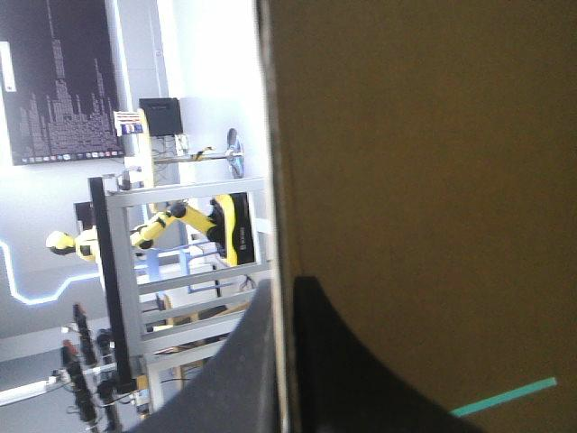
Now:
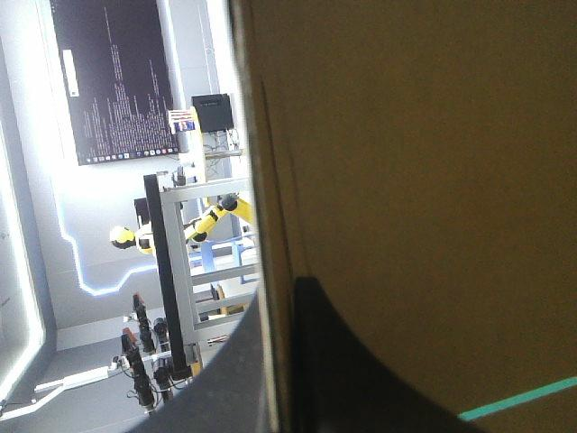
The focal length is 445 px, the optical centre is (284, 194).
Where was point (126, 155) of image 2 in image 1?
[66, 156]
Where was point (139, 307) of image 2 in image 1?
[79, 317]
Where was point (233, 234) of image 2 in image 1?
[181, 242]
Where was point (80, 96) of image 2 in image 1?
[17, 91]
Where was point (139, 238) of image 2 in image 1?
[80, 244]
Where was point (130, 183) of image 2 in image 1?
[70, 186]
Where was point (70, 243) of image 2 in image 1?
[2, 248]
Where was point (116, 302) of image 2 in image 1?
[52, 313]
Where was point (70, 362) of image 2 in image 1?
[0, 376]
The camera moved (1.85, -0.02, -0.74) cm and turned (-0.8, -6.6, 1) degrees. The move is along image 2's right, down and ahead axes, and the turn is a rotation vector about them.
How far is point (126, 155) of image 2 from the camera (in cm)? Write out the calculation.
In image 1: (66, 156)
Lens distortion: small
Without the rotation = (66, 156) rotated by (0.8, 6.6, -1) degrees = (126, 155)
Disparity in x = 126 − 126 = 0 px, too small to triangulate
Estimated depth ≈ 443.5 cm
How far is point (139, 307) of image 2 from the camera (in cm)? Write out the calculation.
In image 1: (79, 317)
Lens distortion: small
Without the rotation = (79, 317) rotated by (0.8, 6.6, -1) degrees = (141, 308)
Disparity in x = 141 − 139 = 2 px, too small to triangulate
Estimated depth ≈ 205.0 cm
